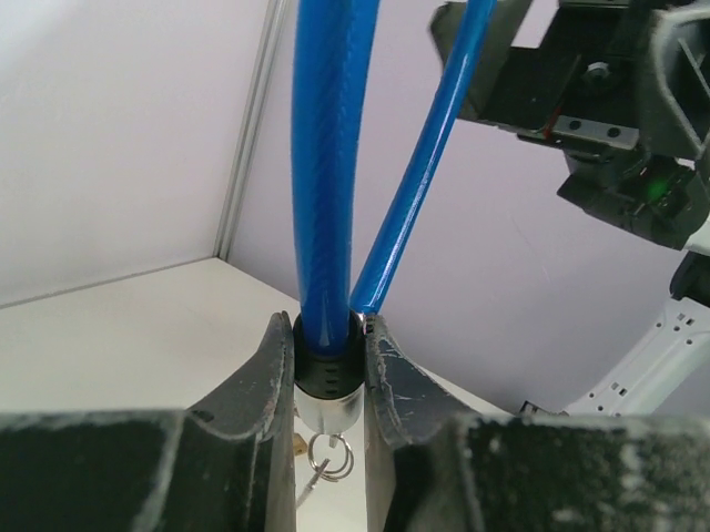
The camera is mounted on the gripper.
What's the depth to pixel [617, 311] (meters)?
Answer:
0.797 meters
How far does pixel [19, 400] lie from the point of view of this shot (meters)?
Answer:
0.524 meters
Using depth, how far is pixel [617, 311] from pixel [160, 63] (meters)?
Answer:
0.855 meters
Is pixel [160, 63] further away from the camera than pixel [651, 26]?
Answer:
yep
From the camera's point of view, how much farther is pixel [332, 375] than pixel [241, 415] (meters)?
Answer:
0.047 meters
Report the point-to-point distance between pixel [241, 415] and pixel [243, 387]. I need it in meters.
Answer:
0.015 meters
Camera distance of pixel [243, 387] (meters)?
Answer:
0.089 meters
